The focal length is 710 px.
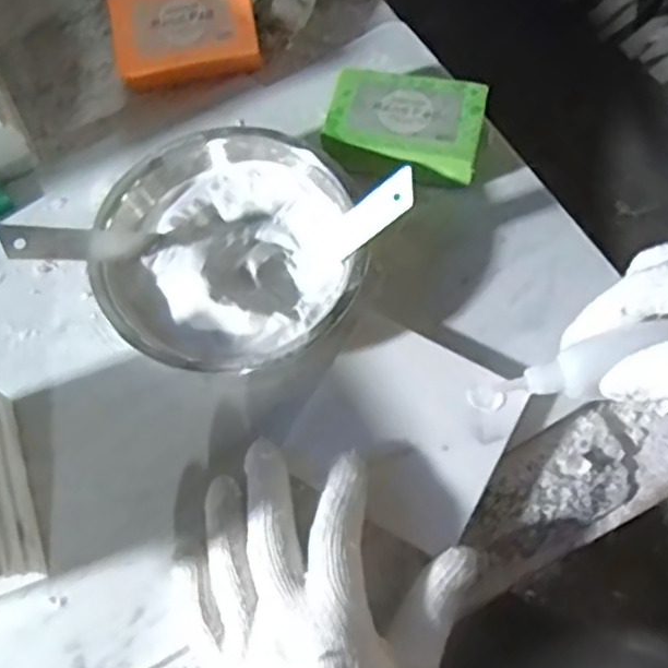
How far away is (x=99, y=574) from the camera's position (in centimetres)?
36.3

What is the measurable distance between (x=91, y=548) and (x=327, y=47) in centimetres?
35.9

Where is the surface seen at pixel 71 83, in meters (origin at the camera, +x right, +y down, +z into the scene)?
(-0.185, -0.177, 0.498)

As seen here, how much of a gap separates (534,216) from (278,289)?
0.163 meters

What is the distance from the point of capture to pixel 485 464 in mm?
364

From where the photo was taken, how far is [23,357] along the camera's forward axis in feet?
1.337

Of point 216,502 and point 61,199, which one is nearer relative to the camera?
point 216,502

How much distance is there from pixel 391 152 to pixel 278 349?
0.462ft

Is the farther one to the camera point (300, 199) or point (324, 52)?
point (324, 52)

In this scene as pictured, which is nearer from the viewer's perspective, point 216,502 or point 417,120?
point 216,502

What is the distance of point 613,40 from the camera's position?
1.403 m

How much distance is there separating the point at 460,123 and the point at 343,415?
189 mm

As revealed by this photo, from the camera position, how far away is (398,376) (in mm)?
382

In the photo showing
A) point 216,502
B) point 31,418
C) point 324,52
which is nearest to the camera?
point 216,502

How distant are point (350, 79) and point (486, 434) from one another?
22.9cm

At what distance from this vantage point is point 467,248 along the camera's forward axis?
0.428m

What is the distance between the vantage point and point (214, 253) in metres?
0.394

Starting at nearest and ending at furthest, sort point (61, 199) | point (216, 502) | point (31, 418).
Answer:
point (216, 502), point (31, 418), point (61, 199)

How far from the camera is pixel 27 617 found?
0.356m

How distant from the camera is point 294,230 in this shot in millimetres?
415

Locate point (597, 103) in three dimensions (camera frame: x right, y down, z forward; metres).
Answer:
(0.549, -0.481, 1.482)

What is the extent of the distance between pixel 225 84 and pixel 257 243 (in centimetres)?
14.3

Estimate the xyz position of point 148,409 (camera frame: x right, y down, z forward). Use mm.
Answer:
(-103, 42, 396)
